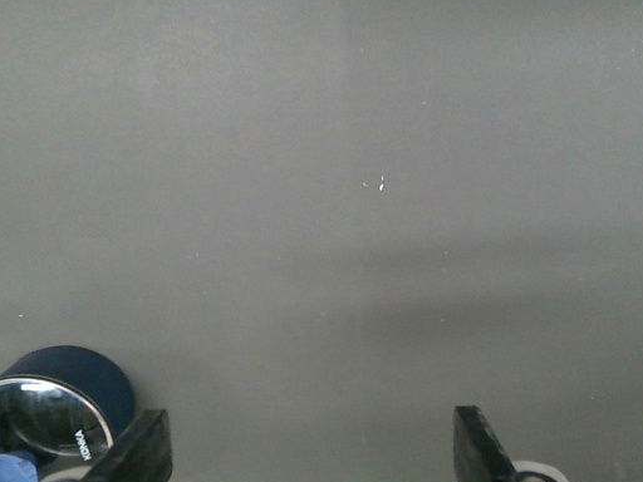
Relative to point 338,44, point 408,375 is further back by 3.4 inches.
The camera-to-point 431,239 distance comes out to 22.5 inches.
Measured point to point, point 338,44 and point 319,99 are 2.4 inches apart.
